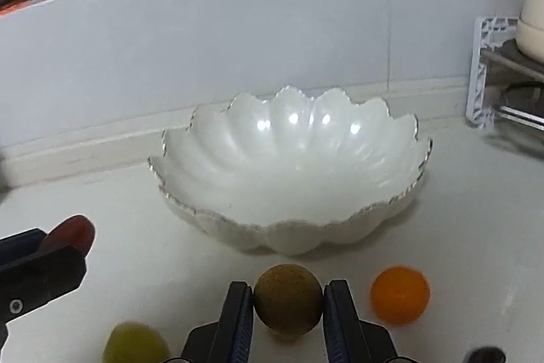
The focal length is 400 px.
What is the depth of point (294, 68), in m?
0.523
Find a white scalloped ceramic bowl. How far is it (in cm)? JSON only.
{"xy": [290, 173], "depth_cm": 46.8}
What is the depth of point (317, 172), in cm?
46.3
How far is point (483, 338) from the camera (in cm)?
26.0
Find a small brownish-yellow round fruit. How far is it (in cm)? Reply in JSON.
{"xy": [286, 293], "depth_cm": 11.6}
